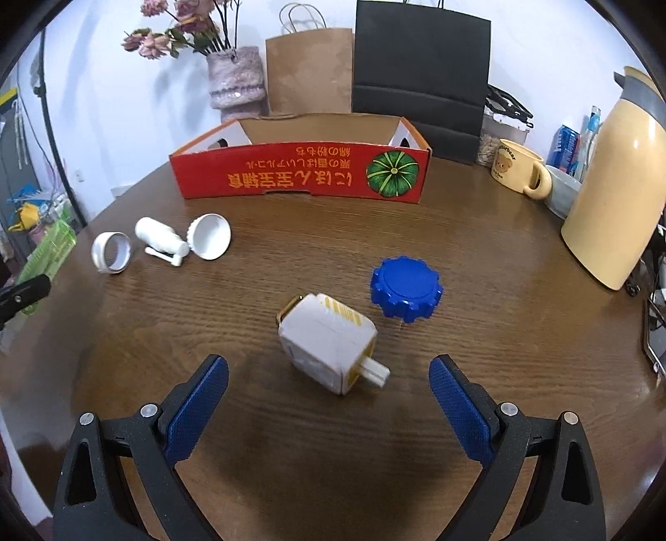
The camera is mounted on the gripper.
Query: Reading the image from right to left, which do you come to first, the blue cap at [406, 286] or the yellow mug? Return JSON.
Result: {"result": "the yellow mug"}
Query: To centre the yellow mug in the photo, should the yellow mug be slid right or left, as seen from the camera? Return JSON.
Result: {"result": "left"}
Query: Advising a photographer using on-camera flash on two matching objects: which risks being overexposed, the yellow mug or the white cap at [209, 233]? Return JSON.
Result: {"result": "the white cap"}
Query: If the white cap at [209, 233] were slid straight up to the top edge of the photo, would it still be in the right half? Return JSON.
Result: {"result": "no"}
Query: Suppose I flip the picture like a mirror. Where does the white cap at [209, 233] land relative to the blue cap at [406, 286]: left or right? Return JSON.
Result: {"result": "right"}
